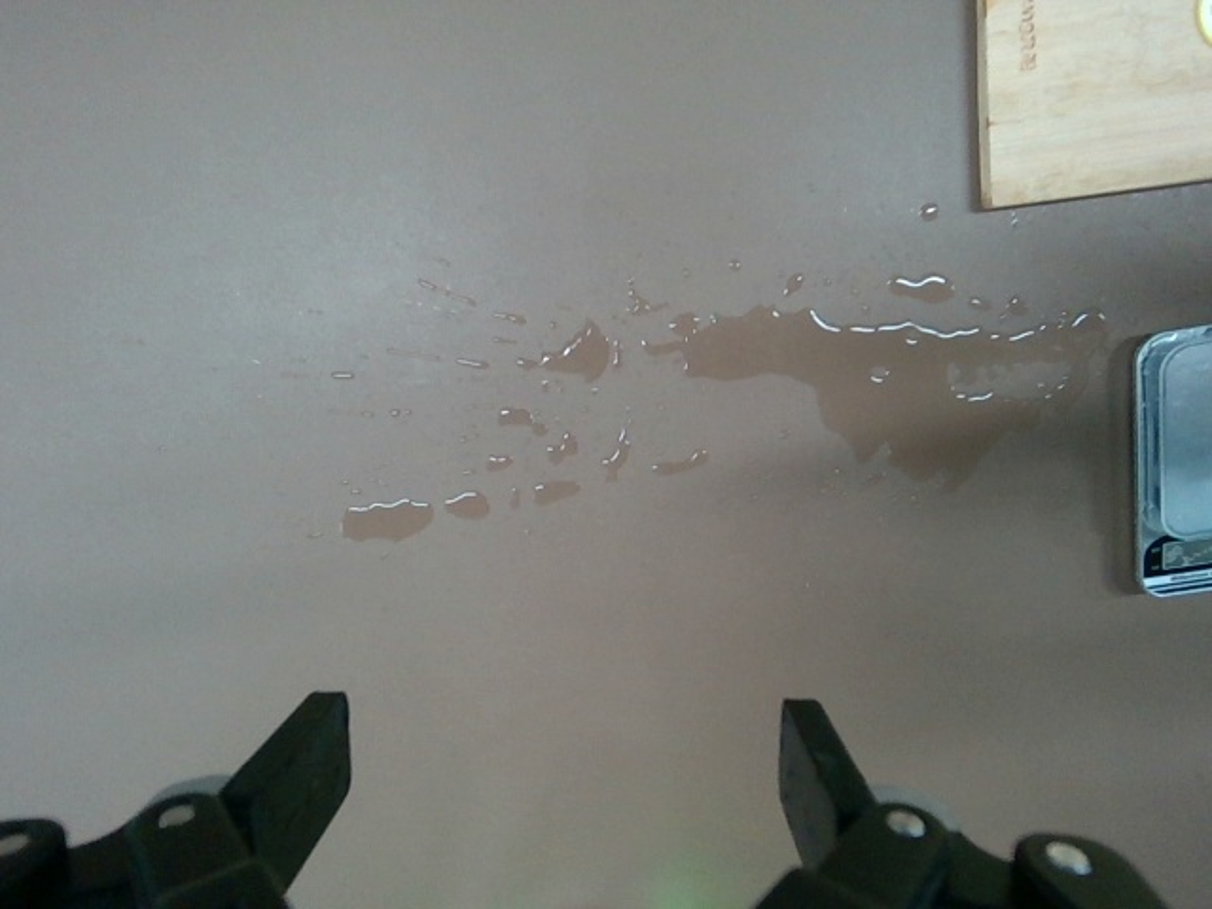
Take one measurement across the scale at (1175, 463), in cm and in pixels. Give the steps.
Physical span ~ 20.3 cm
Edge pixels: (1172, 332), (1172, 595)
Span in the image = 595 - 332 = 263 px
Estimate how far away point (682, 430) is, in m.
0.55
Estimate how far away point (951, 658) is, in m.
0.59
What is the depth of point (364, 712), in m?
0.61
